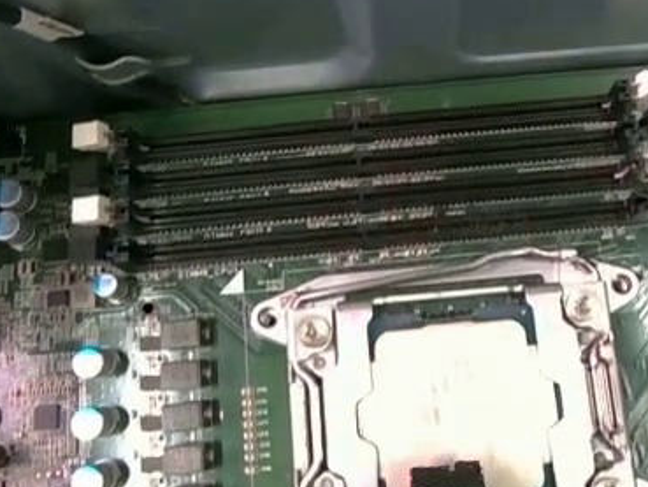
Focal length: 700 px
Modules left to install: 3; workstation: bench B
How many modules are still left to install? 3 modules
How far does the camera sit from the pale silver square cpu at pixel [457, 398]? Close to 17.0 centimetres.
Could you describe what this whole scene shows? It is a close view of a green computer circuit board beside a dark grey panel. A shiny silver processor sits in a metal frame at the lower right, with a row of long black memory slots above it. Small round capacitors and other electronic parts line the left side.
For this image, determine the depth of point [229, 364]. It's about 18.7 centimetres away.
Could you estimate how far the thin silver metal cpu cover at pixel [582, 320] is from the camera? 17.2 centimetres from the camera.
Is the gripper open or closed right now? Can't tell from this view
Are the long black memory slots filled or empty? The memory slots look empty.
